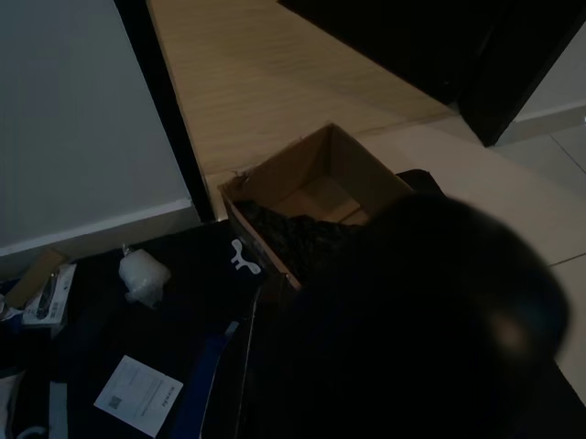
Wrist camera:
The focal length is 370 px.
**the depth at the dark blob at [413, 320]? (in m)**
0.122 m.

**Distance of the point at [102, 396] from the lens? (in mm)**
563 mm.

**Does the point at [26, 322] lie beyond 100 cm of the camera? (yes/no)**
No.

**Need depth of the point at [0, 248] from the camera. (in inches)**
23.6 in.

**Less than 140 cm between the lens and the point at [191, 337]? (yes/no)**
Yes.

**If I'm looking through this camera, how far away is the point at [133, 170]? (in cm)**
57.4 cm.

